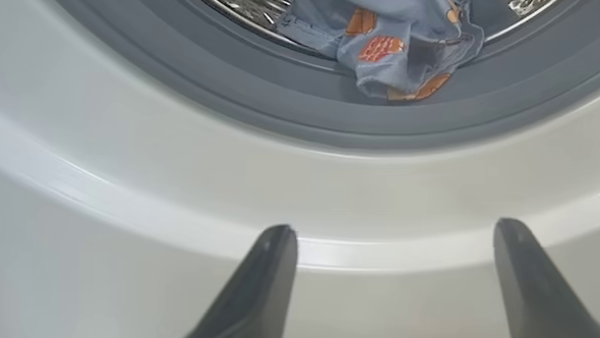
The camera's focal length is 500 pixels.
Distance (the spot at pixel (164, 318), the spot at pixel (203, 34)) (centimeters)	17.9
far object the spot at pixel (143, 199) vs the spot at pixel (164, 318)	spot at pixel (164, 318)
the spot at pixel (203, 34) camera depth (centimeters)	23.6
camera-to-spot at pixel (62, 31) distance (centimeters)	21.8
relative depth the spot at pixel (162, 240) wrt the spot at pixel (37, 0) (centimeters)	7.0
the spot at pixel (564, 145) distance from lens (centimeters)	23.9
